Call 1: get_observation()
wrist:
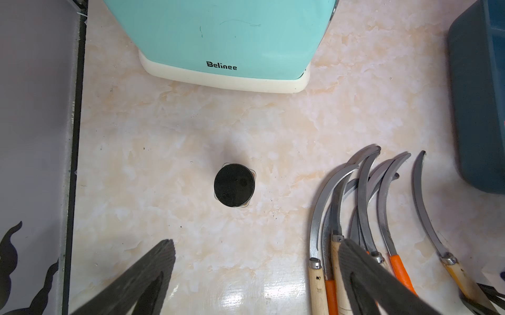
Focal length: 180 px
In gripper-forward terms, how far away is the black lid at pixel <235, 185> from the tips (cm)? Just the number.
8.4

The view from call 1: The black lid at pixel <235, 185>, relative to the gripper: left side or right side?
left

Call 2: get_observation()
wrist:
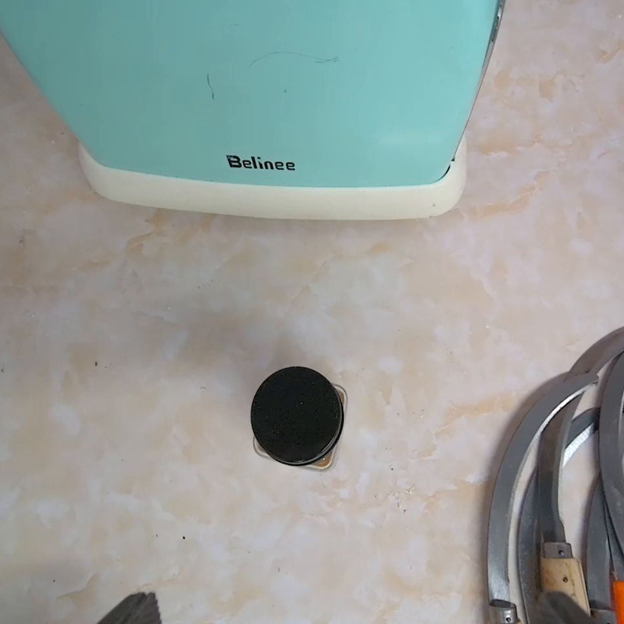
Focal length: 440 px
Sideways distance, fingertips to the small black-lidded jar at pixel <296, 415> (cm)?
left 2.0

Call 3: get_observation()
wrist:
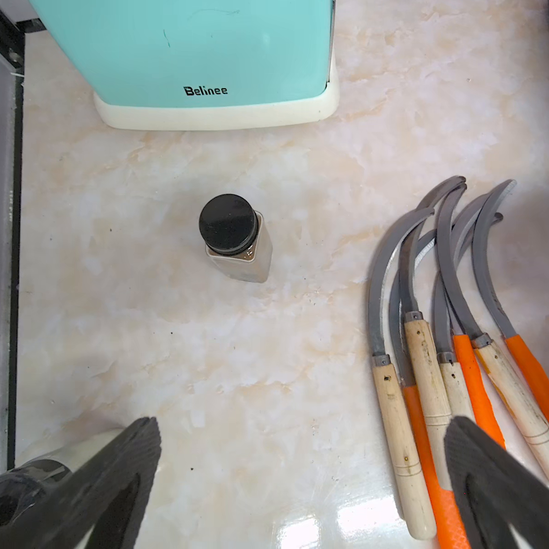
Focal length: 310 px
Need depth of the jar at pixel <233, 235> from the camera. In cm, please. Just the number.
22.3

